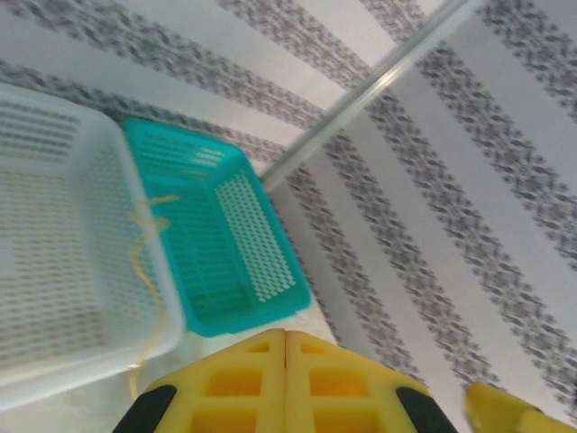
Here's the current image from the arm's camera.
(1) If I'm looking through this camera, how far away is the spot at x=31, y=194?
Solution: 0.465 metres
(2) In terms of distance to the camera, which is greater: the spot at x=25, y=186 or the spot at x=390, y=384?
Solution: the spot at x=25, y=186
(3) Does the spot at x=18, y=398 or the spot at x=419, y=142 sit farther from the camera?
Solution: the spot at x=419, y=142
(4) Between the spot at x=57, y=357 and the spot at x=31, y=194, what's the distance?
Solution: 0.218 metres
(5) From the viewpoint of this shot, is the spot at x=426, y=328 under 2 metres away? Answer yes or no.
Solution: yes
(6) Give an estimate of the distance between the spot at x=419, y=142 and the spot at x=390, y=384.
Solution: 0.742 metres
